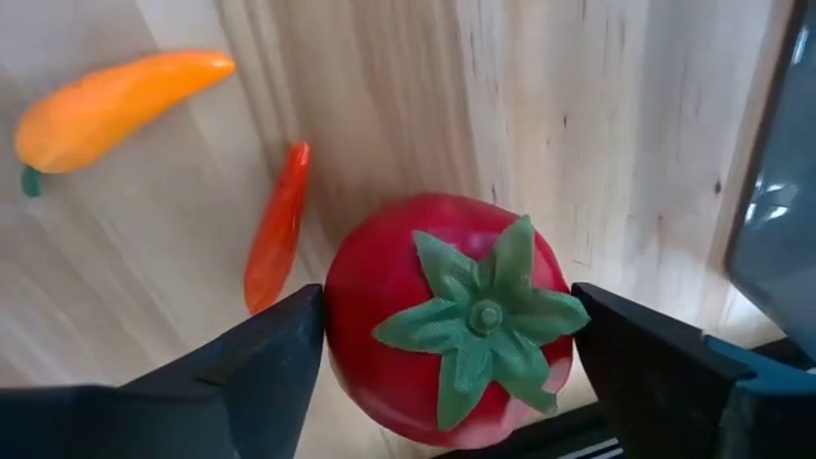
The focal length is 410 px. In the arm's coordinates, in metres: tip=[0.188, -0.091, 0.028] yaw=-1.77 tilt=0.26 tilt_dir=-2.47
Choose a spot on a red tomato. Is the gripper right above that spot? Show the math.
Red tomato: at (445, 318)
Going straight down, the gripper lands at: (455, 301)
Error right in the picture ≈ -0.009 m
Error up in the picture ≈ 0.014 m (measured parallel to the ground, though from here the point appears below the landing spot)
Picture right, in the arm's axes = (cos(yaw), sin(yaw)) = (cos(-1.77), sin(-1.77)) = (-0.198, -0.980)
Picture up, in the arm's axes = (-sin(yaw), cos(yaw)) = (0.980, -0.198)
Move = error right × picture right + error up × picture up = -0.009 × (-0.198, -0.980) + 0.014 × (0.980, -0.198) = (0.016, 0.006) m
Goal = tip + move = (0.188, -0.091) + (0.016, 0.006) = (0.204, -0.085) m
Length of the move = √(0.016² + 0.006²) = 0.017 m
Lined up (within 0.02 m)? 0.017 < 0.02, so yes
